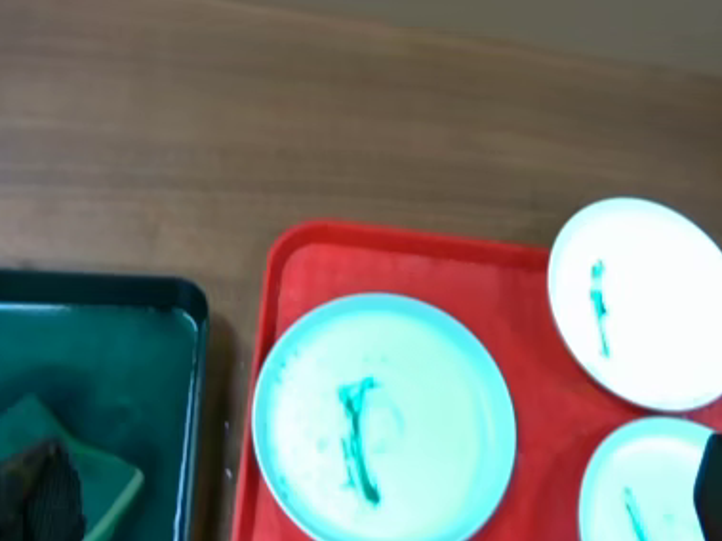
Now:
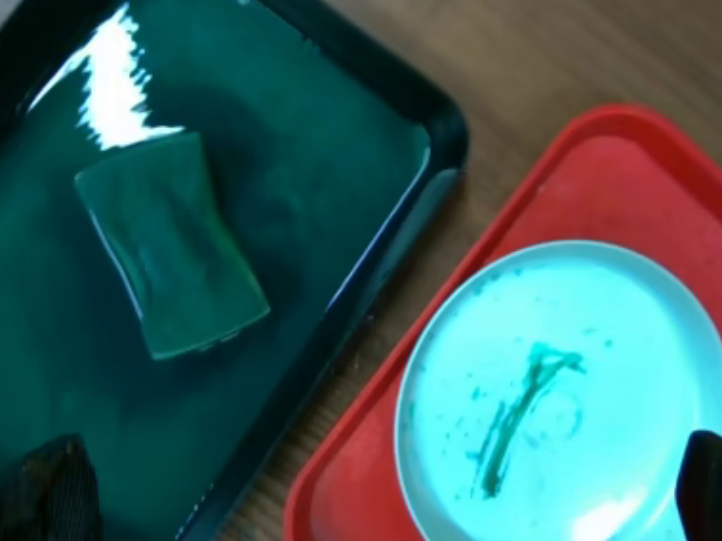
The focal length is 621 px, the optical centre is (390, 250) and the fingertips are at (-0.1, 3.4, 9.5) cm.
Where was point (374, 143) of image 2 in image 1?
[157, 337]
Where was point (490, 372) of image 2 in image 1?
[320, 425]
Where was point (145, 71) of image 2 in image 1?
out of view
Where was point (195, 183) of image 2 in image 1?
[43, 422]
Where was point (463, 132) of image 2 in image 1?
[197, 291]
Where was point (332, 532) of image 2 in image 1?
out of view
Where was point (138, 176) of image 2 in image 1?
out of view
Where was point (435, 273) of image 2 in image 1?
[241, 390]
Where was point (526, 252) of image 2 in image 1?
[289, 335]
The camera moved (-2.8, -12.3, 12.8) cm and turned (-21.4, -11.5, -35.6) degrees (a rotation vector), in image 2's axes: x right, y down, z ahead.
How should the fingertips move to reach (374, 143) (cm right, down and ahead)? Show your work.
Same point in image 1: (157, 337)
Lens distortion: small
Without the rotation = (157, 337) rotated by (21.4, 11.5, 35.6) degrees = (340, 1)
Shift in y = 1 - 143 = -142 px
Pixels from centre = 1 - 250 = -249 px
Depth = (focal length · move down - pixels from centre · move ahead) / shift = (621 · (-12.3) - (-249) · 12.8) / (-142) = (-7638.3 - (-3187.2)) / (-142) = -4451.1 / (-142) = 31.3 cm
Right of the camera = (x - centre x) · depth / focal length = (374 - 390) · 31.3 / 621 = -0.8 cm
Down from the camera = (y - centre y) · depth / focal length = (143 - 250) · 31.3 / 621 = -5.4 cm
Offset = (right, down, depth) - fingertips = (-0.8, -5.4, 31.3) - (-0.1, 3.4, 9.5) = (-0.7, -8.8, 21.8) cm
Would the fingertips close on that exact spot? no
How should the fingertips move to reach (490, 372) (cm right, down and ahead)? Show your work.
Same point in image 1: (320, 425)
Lens distortion: small
Without the rotation = (320, 425) rotated by (21.4, 11.5, 35.6) degrees = (423, 168)
Shift in y = 168 - 372 = -204 px
Pixels from centre = 168 - 250 = -82 px
Depth = (focal length · move down - pixels from centre · move ahead) / shift = (621 · (-12.3) - (-82) · 12.8) / (-204) = (-7638.3 - (-1049.6)) / (-204) = -6588.7 / (-204) = 32.3 cm
Right of the camera = (x - centre x) · depth / focal length = (490 - 390) · 32.3 / 621 = 5.2 cm
Down from the camera = (y - centre y) · depth / focal length = (372 - 250) · 32.3 / 621 = 6.3 cm
Offset = (right, down, depth) - fingertips = (5.2, 6.3, 32.3) - (-0.1, 3.4, 9.5) = (5.3, 2.9, 22.8) cm
Would the fingertips close on that exact spot? no
